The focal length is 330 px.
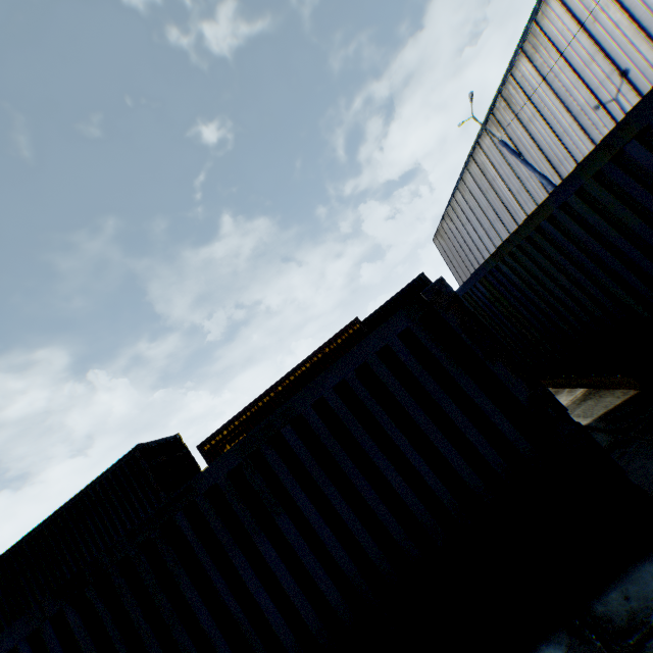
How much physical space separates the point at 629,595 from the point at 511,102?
25730 mm

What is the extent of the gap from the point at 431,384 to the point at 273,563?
241cm

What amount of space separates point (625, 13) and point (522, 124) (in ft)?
24.1

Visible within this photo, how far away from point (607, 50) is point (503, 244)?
16.8m

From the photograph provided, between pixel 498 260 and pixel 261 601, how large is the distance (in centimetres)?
594

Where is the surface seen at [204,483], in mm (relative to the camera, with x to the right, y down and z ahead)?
(-1303, 1673, 3488)

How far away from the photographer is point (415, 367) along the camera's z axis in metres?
3.44

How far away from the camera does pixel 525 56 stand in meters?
18.0

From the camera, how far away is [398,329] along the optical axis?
3.52 m

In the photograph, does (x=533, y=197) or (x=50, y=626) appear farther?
(x=533, y=197)

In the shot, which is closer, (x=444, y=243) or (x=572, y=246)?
(x=572, y=246)

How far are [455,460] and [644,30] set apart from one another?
64.4ft

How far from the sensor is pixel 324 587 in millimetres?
3191

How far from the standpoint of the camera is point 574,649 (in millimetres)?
2600

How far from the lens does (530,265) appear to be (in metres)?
5.20

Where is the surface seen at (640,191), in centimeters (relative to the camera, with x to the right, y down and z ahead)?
(301, -130, 313)

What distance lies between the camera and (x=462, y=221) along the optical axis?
3297 centimetres

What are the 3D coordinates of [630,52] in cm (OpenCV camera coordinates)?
(1263, -1140, 1359)

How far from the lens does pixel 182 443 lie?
45.7 ft

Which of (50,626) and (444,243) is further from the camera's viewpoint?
(444,243)

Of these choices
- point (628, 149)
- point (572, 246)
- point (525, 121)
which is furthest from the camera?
point (525, 121)

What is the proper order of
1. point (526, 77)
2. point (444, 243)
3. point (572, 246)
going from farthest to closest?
1. point (444, 243)
2. point (526, 77)
3. point (572, 246)

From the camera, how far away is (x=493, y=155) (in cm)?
2423
